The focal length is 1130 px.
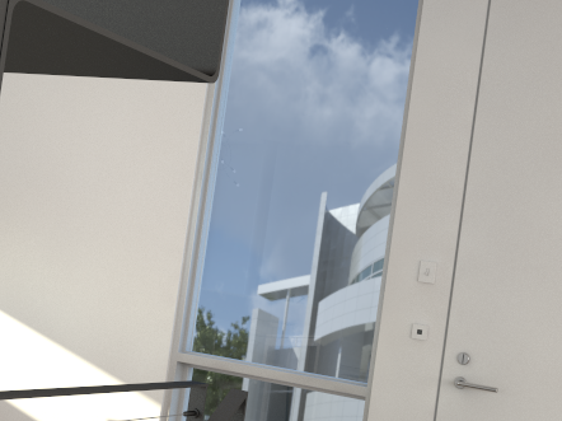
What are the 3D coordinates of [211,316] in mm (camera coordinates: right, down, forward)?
(-261, 395, 4211)

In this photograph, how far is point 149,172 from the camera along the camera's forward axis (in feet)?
14.1

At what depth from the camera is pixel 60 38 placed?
0.74 m

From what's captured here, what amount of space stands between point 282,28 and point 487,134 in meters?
0.91

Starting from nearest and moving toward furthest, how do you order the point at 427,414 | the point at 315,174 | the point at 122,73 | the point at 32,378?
the point at 122,73
the point at 427,414
the point at 315,174
the point at 32,378

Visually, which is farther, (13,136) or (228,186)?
(13,136)

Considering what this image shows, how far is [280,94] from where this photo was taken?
4.19 m

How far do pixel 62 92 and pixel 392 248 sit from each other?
154 cm

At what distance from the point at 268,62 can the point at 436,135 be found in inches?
29.2

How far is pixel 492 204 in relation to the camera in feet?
12.3

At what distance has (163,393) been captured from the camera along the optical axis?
13.7ft

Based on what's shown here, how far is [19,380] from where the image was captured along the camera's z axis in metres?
4.46

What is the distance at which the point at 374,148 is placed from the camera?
402cm

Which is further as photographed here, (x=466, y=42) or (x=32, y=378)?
(x=32, y=378)

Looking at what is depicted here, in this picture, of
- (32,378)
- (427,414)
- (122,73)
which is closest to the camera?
(122,73)

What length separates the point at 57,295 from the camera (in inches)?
174

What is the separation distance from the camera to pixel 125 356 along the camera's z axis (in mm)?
4267

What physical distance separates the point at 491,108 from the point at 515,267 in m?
0.53

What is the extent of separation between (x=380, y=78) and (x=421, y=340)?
0.94 m

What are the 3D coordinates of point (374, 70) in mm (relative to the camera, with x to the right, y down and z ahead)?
(331, -498, 4050)

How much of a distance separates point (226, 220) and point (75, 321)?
28.9 inches

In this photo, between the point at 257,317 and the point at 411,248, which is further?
the point at 257,317

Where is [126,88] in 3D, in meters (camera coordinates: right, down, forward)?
(-0.61, -0.48, 4.39)
